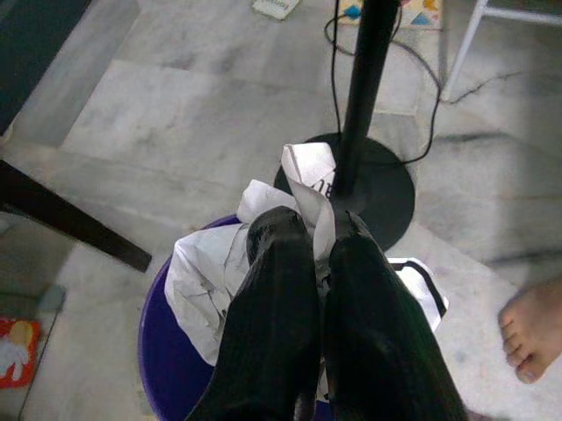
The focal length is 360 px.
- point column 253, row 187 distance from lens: 12 cm
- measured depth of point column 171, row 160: 82 cm
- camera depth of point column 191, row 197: 79 cm
